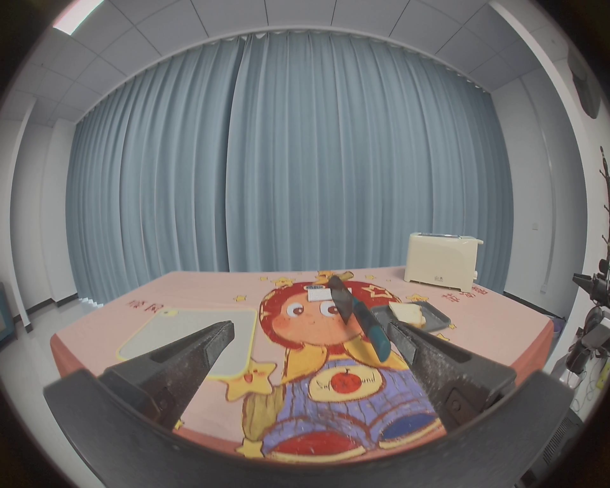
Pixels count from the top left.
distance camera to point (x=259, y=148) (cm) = 102.1
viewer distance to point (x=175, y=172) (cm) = 102.1
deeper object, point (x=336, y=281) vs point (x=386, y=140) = point (x=386, y=140)
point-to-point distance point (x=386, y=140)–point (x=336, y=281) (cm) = 122.6
